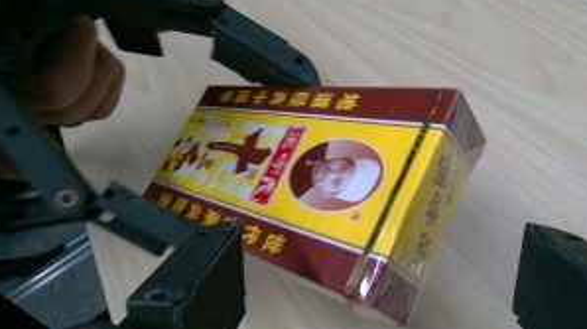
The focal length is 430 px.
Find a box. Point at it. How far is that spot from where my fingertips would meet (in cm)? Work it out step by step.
Where the fingertips would meet: pixel (372, 241), depth ≈ 11.2 cm
Box: pixel (337, 164), depth ≈ 11.8 cm
Ahead = object depth - fingertip depth = 11.8 - 11.2 = 0.6 cm
Right of the fingertips ≈ -0.9 cm
Down from the fingertips ≈ -2.1 cm
Distance = √(ahead² + right² + down²) = √(0.6² + (-0.9)² + (-2.1)²) = 2.4 cm
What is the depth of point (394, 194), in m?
0.104
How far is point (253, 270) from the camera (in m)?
0.201
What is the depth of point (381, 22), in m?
0.268
